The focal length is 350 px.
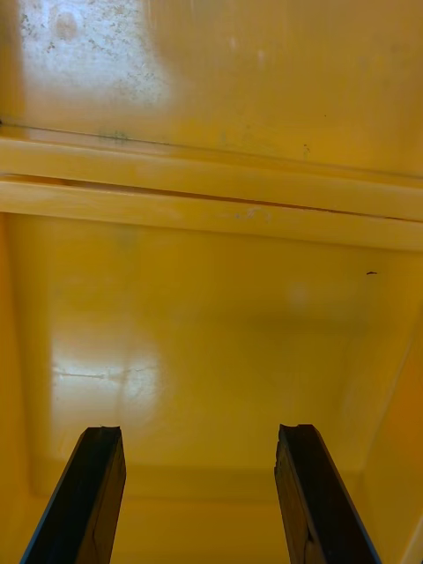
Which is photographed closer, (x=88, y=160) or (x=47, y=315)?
(x=88, y=160)

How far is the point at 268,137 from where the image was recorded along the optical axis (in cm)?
21.3

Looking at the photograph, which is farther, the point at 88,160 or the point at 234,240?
the point at 234,240

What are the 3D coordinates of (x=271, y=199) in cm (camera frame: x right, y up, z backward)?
(3.2, 3.5, -16.2)

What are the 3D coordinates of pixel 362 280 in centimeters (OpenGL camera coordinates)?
(11.6, -0.5, -25.0)

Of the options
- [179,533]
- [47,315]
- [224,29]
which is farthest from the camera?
[179,533]

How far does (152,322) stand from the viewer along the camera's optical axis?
0.255 m

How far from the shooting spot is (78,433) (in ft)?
0.953

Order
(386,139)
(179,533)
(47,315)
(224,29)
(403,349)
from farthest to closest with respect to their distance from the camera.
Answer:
(179,533) > (403,349) > (47,315) > (386,139) > (224,29)

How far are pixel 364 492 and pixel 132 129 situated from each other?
365 millimetres

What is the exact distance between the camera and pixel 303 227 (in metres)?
0.168

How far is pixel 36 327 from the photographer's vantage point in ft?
0.832

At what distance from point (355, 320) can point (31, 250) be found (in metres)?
0.239

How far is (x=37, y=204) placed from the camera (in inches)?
6.27

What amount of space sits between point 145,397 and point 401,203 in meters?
0.226

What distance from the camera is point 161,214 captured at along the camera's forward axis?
0.163 metres

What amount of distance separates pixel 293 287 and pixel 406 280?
0.084m

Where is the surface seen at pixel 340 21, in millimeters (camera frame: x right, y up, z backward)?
(77, 142, -193)

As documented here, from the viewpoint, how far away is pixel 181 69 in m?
0.198

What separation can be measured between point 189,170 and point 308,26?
0.393ft

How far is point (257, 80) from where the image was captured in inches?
7.94

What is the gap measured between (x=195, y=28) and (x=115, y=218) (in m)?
0.120

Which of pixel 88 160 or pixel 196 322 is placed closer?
pixel 88 160
